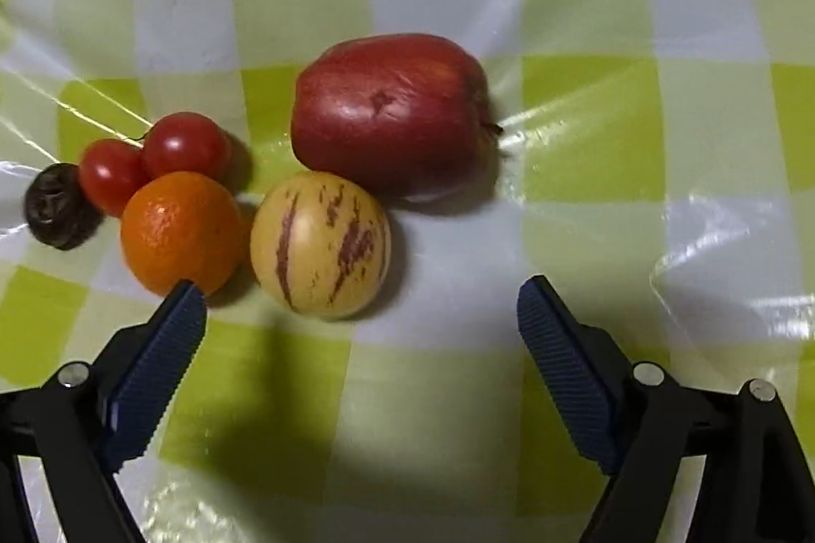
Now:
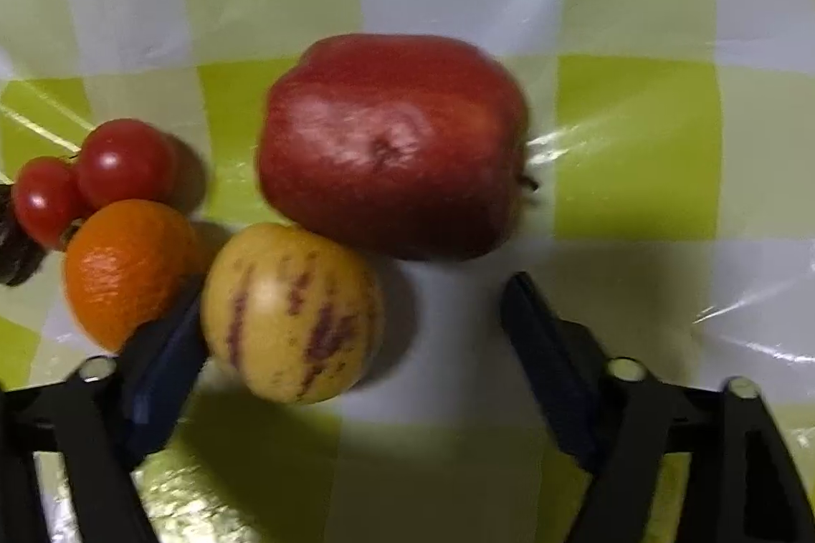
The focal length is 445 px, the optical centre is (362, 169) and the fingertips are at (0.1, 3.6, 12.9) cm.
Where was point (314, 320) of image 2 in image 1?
[345, 230]
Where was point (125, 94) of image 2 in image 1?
[180, 93]
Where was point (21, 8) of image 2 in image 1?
[86, 18]
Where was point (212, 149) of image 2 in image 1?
[251, 138]
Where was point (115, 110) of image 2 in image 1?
[171, 105]
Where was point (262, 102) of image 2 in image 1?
[294, 83]
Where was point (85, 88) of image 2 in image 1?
[141, 88]
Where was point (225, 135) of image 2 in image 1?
[262, 126]
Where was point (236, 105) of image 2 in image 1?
[272, 102]
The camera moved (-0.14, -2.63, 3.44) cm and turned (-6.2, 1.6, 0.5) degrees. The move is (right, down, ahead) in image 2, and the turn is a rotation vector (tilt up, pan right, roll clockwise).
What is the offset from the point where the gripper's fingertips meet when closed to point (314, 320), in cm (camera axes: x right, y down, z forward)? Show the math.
Same point in image 1: (345, 230)
Lens distortion: small
With the camera's turn undone = (345, 230) rotated by (6.2, -1.6, -0.5) degrees = (333, 182)
Disparity in y = 182 - 320 = -138 px
Pixels from centre = 182 - 169 = 13 px
Depth = (focal length · move down - pixels from centre · move ahead) / disparity = (445 · (-2.63) - 13 · 3.44) / (-138) = (-1170.35 - 44.72) / (-138) = -1215.07 / (-138) = 8.8 cm
Right of the camera = (x - centre x) · depth / focal length = (314 - 362) · 8.8 / 445 = -0.9 cm
Down from the camera = (y - centre y) · depth / focal length = (320 - 169) · 8.8 / 445 = 3.0 cm
Offset = (right, down, depth) - fingertips = (-0.9, 3.0, 8.8) - (0.1, 3.6, 12.9) = (-1.0, -0.6, -4.1) cm
Is that point where the fingertips would close? maybe
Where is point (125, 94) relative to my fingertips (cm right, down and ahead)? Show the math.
Same point in image 1: (180, 93)
Lens distortion: significant, but it mostly cancels in the depth
With the camera's turn undone = (180, 93) rotated by (6.2, -1.6, -0.5) degrees = (160, 43)
Disparity in y = 43 - 94 = -51 px
Pixels from centre = 43 - 169 = -126 px
Depth = (focal length · move down - pixels from centre · move ahead) / disparity = (445 · (-2.63) - (-126) · 3.44) / (-51) = (-1170.35 - (-433.44)) / (-51) = -736.91 / (-51) = 14.4 cm
Right of the camera ≈ -8.6 cm
Down from the camera ≈ -2.7 cm
Offset = (right, down, depth) - fingertips = (-8.6, -2.7, 14.4) - (0.1, 3.6, 12.9) = (-8.7, -6.3, 1.5) cm
Is that point where the fingertips would close? no
